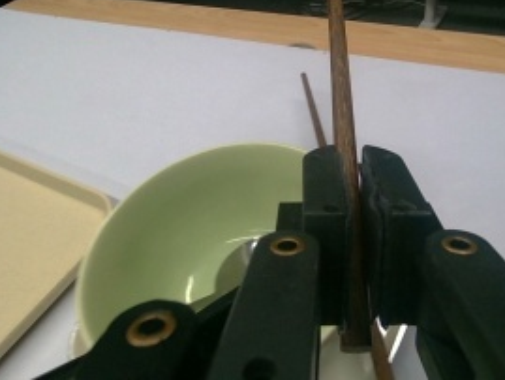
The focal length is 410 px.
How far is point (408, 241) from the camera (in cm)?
7.7
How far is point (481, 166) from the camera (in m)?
0.274
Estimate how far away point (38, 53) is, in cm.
46.8
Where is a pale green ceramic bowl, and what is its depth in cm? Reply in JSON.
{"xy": [203, 205], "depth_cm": 22.0}
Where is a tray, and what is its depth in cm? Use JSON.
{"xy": [10, 221], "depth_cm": 28.4}
